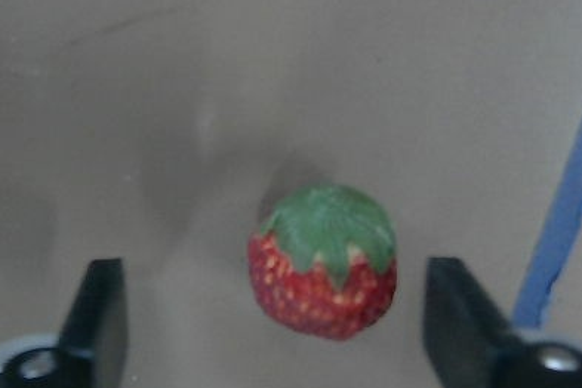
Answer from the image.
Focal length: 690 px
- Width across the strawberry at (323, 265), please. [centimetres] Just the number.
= 3.0
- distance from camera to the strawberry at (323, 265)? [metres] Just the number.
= 0.135
